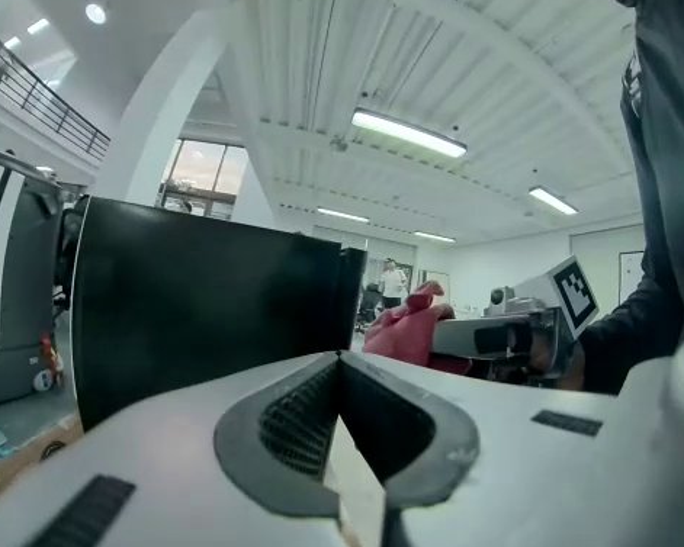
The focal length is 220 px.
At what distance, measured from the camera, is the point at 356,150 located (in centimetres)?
255.8

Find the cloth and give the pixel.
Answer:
[410, 322]

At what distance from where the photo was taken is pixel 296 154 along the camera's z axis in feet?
9.897

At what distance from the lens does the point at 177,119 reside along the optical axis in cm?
81.5

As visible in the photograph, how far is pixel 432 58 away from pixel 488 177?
7.139 ft

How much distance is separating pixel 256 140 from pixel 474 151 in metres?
2.775

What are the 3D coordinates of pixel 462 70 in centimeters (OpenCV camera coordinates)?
(100.9, -161.2, 120.3)

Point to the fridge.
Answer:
(215,308)

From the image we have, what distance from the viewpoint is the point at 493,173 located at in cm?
259.1

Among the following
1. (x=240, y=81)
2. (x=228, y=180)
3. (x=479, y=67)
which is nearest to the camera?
(x=479, y=67)

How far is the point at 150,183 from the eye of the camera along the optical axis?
794 mm

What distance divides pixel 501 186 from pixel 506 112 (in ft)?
5.489

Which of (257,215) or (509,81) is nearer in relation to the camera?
(509,81)

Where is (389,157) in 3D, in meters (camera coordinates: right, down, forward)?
(0.660, -1.556, 2.672)

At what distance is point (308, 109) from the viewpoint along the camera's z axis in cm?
202.4

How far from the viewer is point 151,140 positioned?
0.696 m

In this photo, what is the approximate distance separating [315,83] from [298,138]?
2.785 ft

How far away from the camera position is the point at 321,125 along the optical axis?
2286 mm

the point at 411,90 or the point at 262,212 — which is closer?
the point at 411,90
